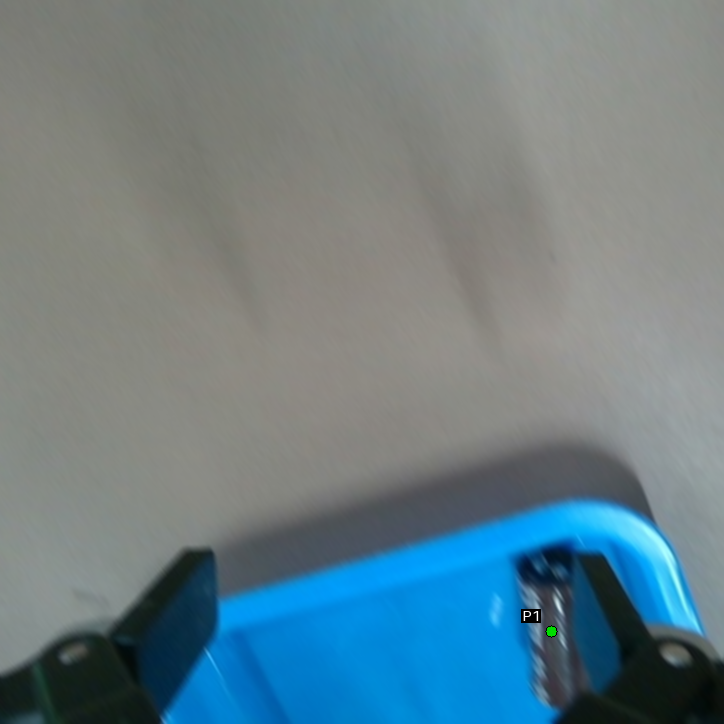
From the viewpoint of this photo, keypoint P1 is 0.25 meters away.
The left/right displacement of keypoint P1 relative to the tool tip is 0.06 meters right.
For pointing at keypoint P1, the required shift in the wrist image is down.
